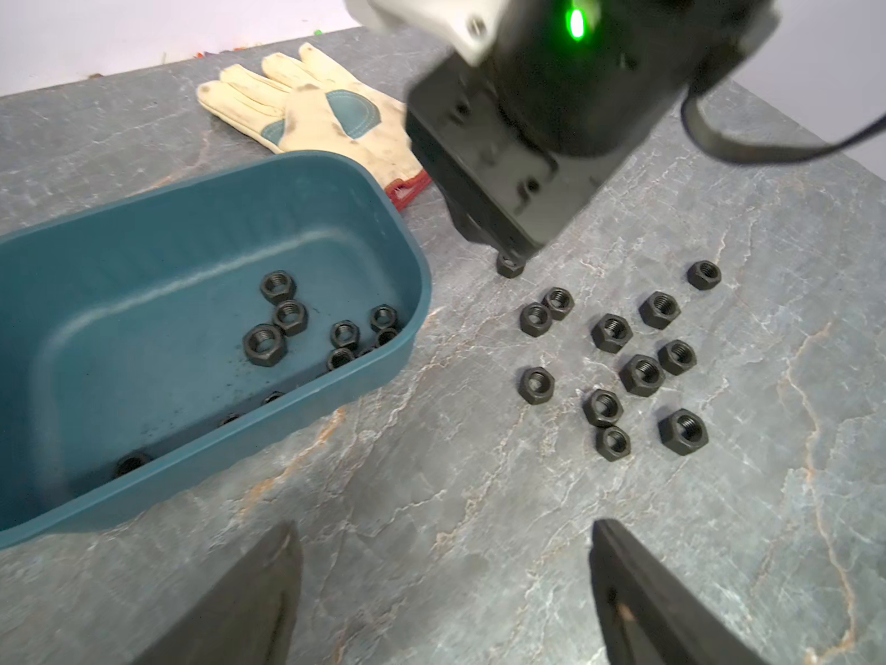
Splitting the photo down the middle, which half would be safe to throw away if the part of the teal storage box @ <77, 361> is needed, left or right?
right
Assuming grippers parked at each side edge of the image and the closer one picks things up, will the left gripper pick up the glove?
yes
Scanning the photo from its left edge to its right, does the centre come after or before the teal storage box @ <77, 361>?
after
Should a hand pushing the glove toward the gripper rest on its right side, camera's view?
no
